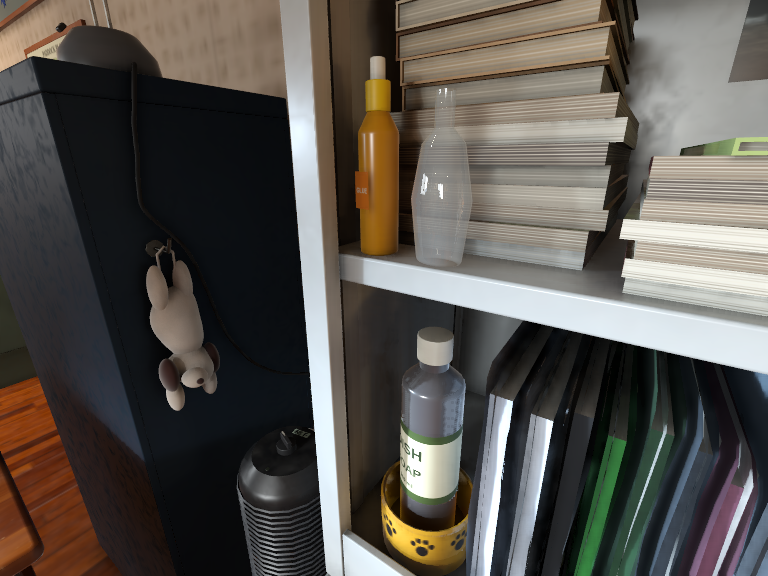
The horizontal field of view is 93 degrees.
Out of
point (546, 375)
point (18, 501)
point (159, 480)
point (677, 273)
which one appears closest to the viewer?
point (677, 273)

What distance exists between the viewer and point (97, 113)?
0.50 meters

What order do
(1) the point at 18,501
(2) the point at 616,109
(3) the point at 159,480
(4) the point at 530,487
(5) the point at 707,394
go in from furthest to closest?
(3) the point at 159,480 → (1) the point at 18,501 → (4) the point at 530,487 → (5) the point at 707,394 → (2) the point at 616,109

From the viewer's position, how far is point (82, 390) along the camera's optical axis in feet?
2.49

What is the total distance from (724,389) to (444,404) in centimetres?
21.7

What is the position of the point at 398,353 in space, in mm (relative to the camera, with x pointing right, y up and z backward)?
(20, -90, -503)

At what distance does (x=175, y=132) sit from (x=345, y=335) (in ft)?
1.53

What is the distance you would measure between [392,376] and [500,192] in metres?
0.30

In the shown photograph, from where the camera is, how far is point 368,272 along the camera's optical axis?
12.42 inches

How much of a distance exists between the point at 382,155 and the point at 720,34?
1.422 ft

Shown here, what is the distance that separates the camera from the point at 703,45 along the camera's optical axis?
16.43 inches

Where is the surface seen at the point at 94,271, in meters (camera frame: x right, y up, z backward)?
(-0.421, 0.024, -0.532)

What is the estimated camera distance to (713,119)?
0.43 metres

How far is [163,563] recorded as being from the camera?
0.78m

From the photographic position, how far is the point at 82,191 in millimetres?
503

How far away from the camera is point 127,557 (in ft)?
3.27

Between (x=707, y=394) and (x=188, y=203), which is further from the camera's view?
(x=188, y=203)

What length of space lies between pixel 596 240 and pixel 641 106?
0.897ft

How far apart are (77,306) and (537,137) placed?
0.73m

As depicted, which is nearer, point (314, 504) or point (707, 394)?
point (707, 394)

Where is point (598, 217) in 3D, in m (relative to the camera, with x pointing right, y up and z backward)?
(0.154, 0.051, -0.262)

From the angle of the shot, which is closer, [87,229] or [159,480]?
[87,229]

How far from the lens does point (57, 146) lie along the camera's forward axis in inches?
18.66
